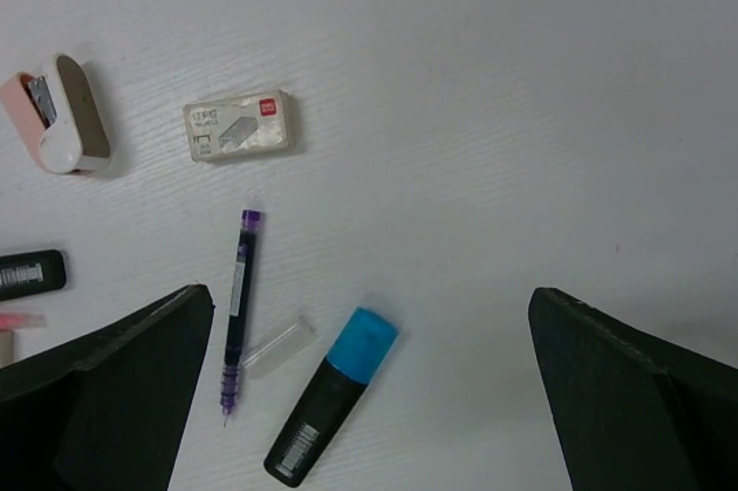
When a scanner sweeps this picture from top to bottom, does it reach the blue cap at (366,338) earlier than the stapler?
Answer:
No.
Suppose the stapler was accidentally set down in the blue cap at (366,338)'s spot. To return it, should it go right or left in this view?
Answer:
Left.
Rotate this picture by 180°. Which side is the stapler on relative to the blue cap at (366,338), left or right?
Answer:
Right.
